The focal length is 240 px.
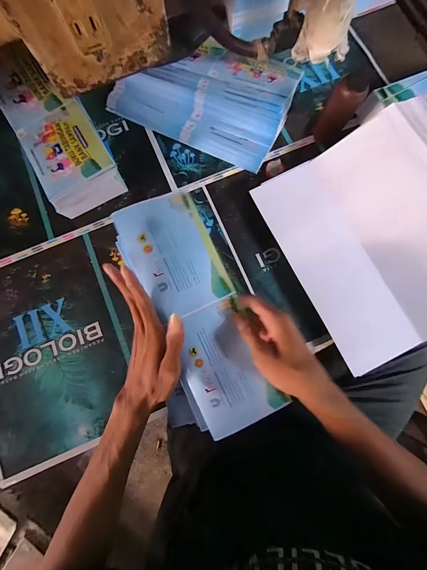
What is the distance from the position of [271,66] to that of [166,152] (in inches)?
10.16

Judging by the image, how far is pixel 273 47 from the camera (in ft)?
1.371

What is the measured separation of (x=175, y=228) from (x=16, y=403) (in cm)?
35.4

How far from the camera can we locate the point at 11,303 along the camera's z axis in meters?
0.388

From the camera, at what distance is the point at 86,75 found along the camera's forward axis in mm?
232

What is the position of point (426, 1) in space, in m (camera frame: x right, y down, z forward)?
(0.875, -1.166, 0.992)

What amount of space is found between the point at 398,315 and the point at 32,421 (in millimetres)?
549

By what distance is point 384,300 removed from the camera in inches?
13.76

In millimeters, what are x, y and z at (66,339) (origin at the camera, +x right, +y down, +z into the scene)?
(-228, 85, 375)

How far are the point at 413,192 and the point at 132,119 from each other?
47.7 cm

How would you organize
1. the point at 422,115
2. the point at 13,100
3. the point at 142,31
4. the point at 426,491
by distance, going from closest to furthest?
1. the point at 142,31
2. the point at 426,491
3. the point at 422,115
4. the point at 13,100

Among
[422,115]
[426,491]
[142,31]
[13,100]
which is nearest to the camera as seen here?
[142,31]

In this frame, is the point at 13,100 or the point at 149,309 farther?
the point at 13,100

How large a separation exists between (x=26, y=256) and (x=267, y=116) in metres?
0.469

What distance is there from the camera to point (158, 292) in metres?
0.297

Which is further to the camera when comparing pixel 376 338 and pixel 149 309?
pixel 376 338

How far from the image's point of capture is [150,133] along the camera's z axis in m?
0.439

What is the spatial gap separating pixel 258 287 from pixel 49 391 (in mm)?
354

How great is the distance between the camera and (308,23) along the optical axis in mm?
375

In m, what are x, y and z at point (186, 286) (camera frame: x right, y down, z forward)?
(-0.034, 0.002, 0.305)

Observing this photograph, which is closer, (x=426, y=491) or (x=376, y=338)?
(x=426, y=491)

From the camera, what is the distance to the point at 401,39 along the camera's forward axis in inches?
17.44

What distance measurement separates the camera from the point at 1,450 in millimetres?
345
